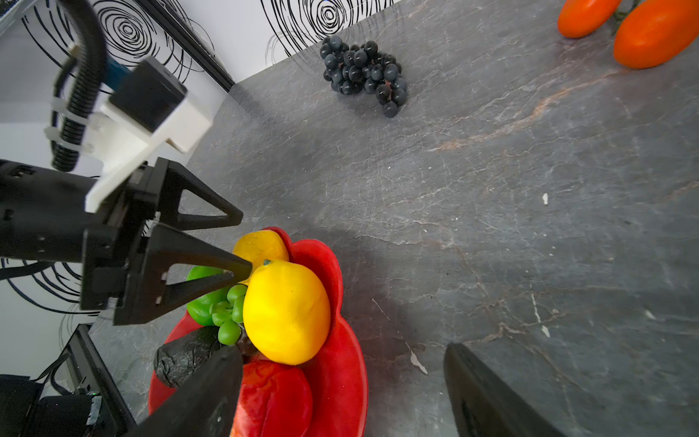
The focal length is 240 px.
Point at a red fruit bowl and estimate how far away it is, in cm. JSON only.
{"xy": [336, 370], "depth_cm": 20.4}
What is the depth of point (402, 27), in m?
0.396
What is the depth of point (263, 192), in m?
0.403
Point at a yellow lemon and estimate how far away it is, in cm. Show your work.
Location: (287, 304)
Opposite edges: (244, 302), (329, 323)
Apparent size = √((329 − 244)² + (323 − 302)²) = 88 px
True size ≈ 7.1 cm
Depth = focal length × true size / apparent size = 240 × 7.1 / 88 = 19.4 cm
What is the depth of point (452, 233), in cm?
21.0
